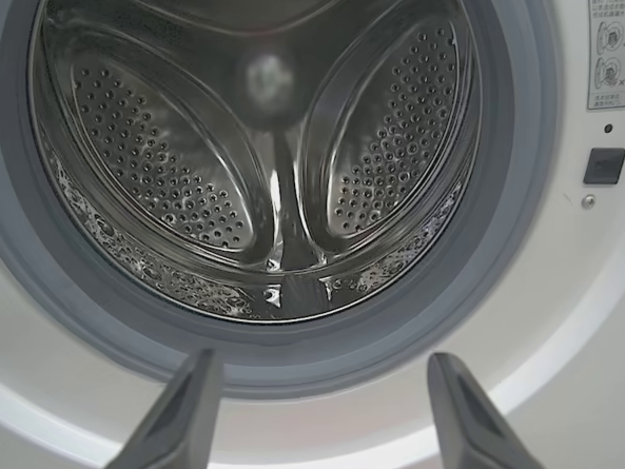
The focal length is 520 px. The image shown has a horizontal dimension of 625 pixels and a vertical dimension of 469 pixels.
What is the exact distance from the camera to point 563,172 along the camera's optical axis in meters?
0.300

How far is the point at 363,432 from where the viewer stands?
372 mm

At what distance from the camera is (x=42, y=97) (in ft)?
1.055

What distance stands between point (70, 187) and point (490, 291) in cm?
28.3

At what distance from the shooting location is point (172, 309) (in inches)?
12.85

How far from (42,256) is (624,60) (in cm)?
33.7

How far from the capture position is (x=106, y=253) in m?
0.335

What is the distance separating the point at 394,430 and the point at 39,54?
0.336m

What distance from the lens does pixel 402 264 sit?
0.337 meters

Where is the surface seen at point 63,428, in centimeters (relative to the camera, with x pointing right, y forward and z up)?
(-16.8, 33.4, -13.0)

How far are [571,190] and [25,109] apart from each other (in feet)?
1.040

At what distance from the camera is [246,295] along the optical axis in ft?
1.160

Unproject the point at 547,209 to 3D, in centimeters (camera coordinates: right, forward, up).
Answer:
(14.1, 30.9, 1.5)

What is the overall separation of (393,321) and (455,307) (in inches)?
1.66

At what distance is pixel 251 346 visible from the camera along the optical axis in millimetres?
340

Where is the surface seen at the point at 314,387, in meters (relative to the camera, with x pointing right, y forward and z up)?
(0.001, 0.355, -0.109)

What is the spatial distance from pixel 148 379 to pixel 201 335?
5.1 centimetres

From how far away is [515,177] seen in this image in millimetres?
297
